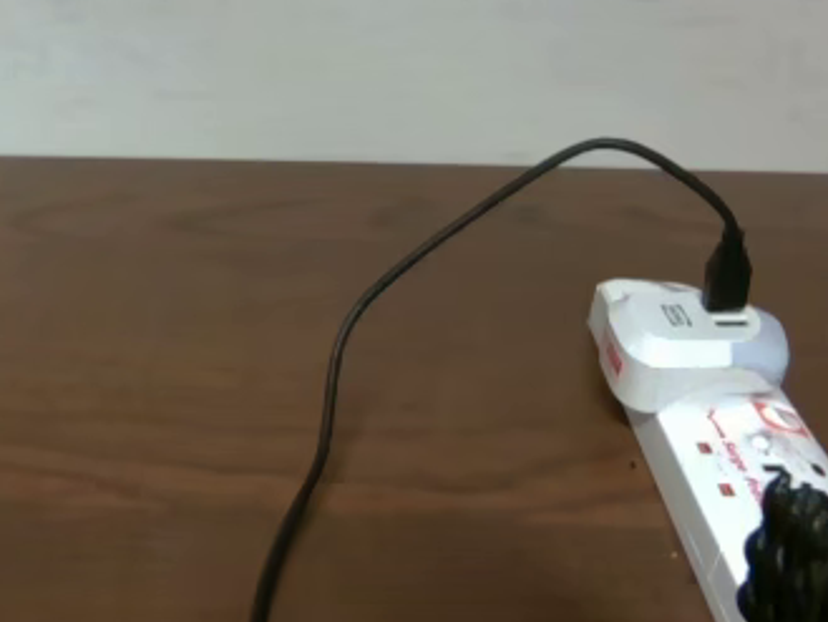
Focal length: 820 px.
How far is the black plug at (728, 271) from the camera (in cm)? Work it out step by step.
True size ≈ 3.3 cm
Opposite edges: (724, 310), (733, 230)
Size in the image = √((733 − 724)² + (310 − 230)²) = 81 px
Distance from the camera = focal length × true size / size in the image = 820 × 3.3 / 81 = 33.4 cm
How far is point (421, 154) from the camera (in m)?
0.615
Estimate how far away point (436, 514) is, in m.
0.318
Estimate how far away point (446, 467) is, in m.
0.341
